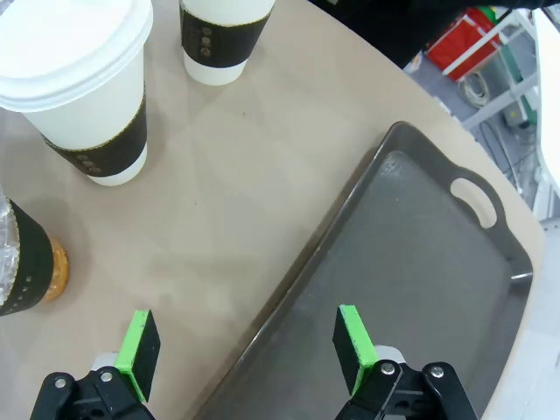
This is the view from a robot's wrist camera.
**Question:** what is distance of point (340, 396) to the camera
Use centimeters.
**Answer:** 25 centimeters

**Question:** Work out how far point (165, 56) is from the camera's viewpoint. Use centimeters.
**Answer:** 28 centimeters

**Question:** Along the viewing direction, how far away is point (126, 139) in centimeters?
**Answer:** 18 centimeters

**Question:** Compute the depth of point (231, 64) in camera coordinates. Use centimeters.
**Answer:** 25 centimeters

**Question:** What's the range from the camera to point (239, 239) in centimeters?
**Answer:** 26 centimeters

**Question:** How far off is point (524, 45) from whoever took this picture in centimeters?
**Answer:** 209 centimeters

